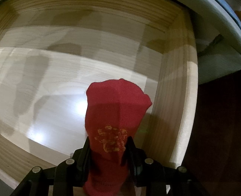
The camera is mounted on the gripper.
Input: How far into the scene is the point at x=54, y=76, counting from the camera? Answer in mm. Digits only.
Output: 145
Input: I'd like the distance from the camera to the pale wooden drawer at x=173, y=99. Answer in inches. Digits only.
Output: 4.6
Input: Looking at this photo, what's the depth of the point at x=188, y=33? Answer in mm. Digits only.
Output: 112
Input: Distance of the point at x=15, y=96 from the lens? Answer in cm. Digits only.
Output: 12.8
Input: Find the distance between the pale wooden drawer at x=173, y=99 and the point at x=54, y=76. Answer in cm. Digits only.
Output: 15.9
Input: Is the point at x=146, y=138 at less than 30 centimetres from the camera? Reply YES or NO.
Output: YES.
